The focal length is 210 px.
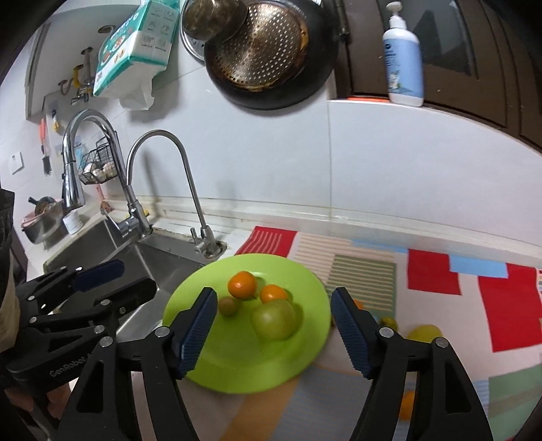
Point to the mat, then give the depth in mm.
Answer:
[440, 278], 251 mm

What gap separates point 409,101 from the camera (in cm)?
21.6

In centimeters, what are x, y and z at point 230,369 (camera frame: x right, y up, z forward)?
(-4.8, -14.8, 18.9)

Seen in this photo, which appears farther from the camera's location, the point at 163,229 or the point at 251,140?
the point at 163,229

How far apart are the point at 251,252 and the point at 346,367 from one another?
0.244 m

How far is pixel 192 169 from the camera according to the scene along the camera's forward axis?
447 millimetres

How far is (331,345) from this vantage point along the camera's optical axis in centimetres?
21.1

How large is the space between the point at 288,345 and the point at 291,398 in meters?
0.064

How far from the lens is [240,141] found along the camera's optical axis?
361 millimetres

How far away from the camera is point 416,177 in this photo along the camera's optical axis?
0.266m

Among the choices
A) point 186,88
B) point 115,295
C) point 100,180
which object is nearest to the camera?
point 115,295

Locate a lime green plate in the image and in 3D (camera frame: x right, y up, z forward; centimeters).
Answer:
(237, 366), at (-4.0, -14.6, 19.3)

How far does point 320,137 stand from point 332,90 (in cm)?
8.7

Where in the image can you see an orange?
[407, 404]

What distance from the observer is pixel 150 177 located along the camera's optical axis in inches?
20.97

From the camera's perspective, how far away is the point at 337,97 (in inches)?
11.57

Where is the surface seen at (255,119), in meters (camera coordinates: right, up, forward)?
(-0.032, 0.199, 0.325)

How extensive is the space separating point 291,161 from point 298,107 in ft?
0.317

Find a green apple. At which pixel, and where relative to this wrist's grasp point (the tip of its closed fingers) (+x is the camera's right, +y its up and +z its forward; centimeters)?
(273, 320), offset (-0.1, -5.4, 7.7)

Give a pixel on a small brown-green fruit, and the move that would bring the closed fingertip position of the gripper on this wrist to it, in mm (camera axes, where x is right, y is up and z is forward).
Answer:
(228, 306), offset (-60, -57, 122)

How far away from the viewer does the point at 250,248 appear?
37.2cm

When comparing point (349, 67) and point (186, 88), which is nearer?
point (349, 67)
